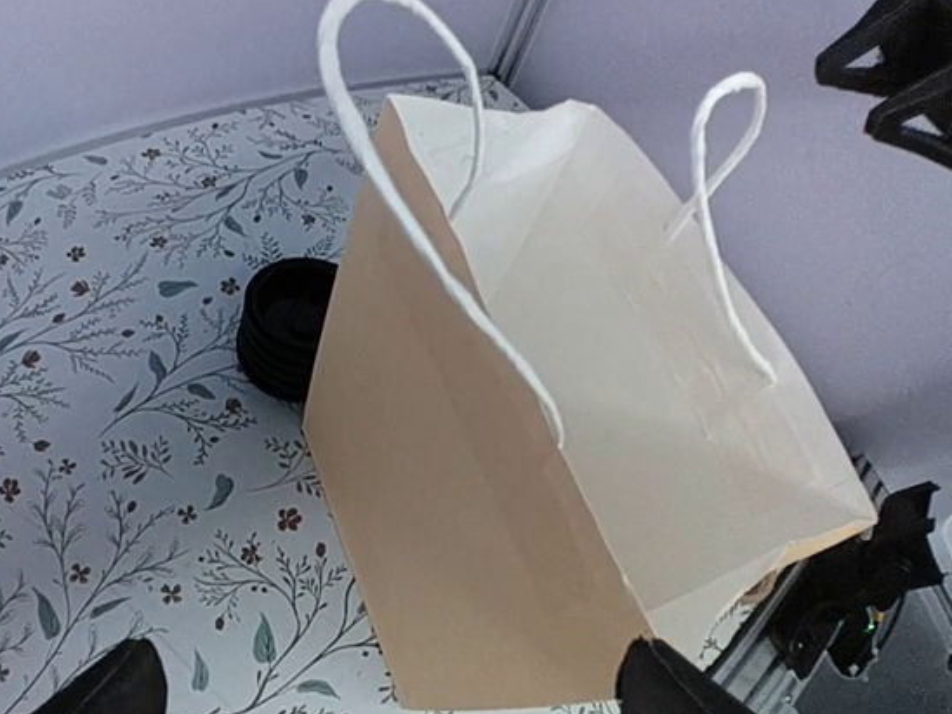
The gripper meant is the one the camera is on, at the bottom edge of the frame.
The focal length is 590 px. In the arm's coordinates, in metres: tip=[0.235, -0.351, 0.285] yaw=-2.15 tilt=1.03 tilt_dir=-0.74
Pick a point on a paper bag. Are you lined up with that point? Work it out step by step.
Paper bag: at (513, 556)
Going straight down, the gripper lands at: (277, 698)
Offset right in the image ≈ 0.061 m
Offset up in the image ≈ 0.044 m
Image right, in the arm's axes = (cos(yaw), sin(yaw)) = (cos(-2.15), sin(-2.15)) = (-0.547, -0.837)
Image up, in the arm's axes = (-sin(yaw), cos(yaw)) = (0.837, -0.547)
Move = offset right × image right + offset up × image up = 0.061 × (-0.547, -0.837) + 0.044 × (0.837, -0.547) = (0.003, -0.075) m
Target = tip + move = (0.235, -0.351) + (0.003, -0.075) = (0.238, -0.426) m
Length of the move = √(0.003² + (-0.075)²) = 0.075 m
Lined up (within 0.02 m)? 0.075 ≥ 0.02, so no
